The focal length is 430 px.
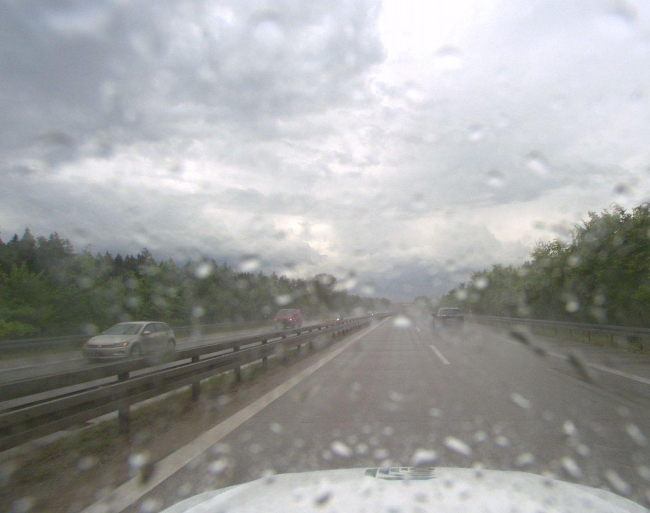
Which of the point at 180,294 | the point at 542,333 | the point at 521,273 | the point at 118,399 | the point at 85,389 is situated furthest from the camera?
the point at 180,294

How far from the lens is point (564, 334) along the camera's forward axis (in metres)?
19.1

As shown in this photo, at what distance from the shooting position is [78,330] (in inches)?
1107

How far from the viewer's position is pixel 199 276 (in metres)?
43.4

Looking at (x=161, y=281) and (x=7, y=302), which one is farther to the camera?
(x=161, y=281)

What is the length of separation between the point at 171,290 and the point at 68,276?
302 inches

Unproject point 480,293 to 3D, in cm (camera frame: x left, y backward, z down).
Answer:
(-1905, -4987, 437)

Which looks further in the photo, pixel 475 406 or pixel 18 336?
pixel 18 336

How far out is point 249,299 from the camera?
53.6m

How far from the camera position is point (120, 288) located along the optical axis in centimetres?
3234

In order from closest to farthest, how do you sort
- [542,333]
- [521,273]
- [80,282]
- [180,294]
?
[542,333] < [80,282] < [521,273] < [180,294]

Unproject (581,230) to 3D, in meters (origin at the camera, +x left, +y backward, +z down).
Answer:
(-14.44, -22.44, -1.52)

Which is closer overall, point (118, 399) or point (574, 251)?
point (118, 399)

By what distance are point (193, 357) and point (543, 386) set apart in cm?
635

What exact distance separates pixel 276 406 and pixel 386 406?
6.08 feet

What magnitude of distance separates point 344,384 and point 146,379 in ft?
12.3

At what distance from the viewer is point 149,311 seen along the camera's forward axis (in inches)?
1402

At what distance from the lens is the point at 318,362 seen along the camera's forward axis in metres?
12.4

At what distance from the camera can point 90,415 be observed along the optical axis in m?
5.23

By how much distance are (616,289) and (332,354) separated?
15.4 metres

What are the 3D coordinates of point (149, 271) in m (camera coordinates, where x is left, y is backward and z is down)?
(13.43, -36.94, 1.40)

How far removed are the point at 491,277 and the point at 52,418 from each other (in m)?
50.7

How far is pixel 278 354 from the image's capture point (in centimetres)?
1617
